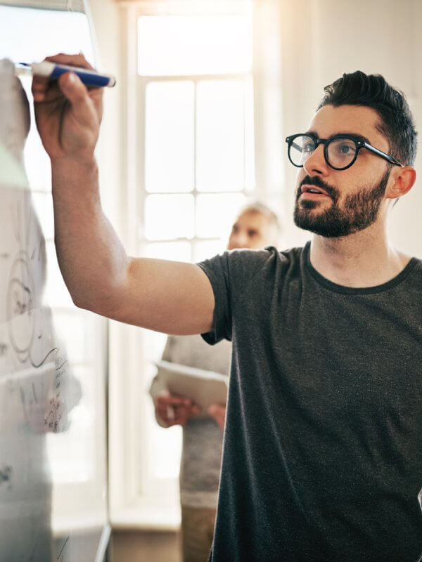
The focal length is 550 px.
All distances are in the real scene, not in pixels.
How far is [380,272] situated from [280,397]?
32cm

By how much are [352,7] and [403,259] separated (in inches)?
63.8

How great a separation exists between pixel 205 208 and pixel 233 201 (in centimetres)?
14

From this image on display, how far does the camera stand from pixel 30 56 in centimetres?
67

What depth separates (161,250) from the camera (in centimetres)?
262

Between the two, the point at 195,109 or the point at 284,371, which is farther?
the point at 195,109

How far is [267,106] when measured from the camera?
8.45 feet

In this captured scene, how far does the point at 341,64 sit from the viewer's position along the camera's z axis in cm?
228

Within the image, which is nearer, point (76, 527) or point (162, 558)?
point (76, 527)

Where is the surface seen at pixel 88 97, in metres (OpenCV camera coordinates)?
(-0.15, -0.23, 0.68)

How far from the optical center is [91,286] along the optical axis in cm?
83

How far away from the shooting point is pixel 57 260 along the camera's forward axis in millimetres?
867

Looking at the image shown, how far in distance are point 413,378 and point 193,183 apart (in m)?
1.83

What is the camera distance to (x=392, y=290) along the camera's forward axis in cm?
108

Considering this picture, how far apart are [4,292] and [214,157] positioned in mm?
2206

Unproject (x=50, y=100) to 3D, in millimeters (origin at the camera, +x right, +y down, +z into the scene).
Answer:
(-206, -232, 710)

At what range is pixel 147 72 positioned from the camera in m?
2.65

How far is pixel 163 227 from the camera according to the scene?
2.64 m

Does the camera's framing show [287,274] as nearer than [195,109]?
Yes

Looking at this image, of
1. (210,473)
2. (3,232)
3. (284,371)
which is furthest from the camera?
(210,473)

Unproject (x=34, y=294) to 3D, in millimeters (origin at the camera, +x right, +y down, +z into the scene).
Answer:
(-229, 18, 714)

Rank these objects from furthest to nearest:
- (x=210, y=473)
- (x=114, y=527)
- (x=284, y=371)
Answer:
(x=114, y=527)
(x=210, y=473)
(x=284, y=371)

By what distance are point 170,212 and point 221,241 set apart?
29cm
